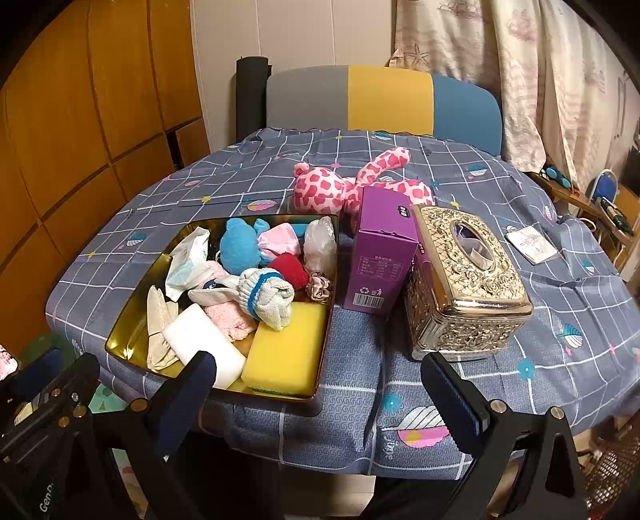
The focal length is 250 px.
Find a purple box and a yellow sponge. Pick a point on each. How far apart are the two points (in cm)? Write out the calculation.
Purple box: pixel (379, 253), depth: about 22.7 cm
Yellow sponge: pixel (285, 348), depth: about 23.1 cm
Gap across the image: about 12.8 cm
Depth gap = 23.1 - 22.7 = 0.4 cm
Distance = sqrt(gap across the image^2 + depth gap^2) = sqrt(12.8^2 + 0.4^2) = 12.8 cm
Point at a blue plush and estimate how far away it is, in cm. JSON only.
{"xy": [240, 251], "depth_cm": 31.4}
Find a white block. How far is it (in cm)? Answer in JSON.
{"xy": [204, 340], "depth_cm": 23.5}
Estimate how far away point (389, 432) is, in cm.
19.7
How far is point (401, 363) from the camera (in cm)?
23.8
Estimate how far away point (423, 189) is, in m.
0.310
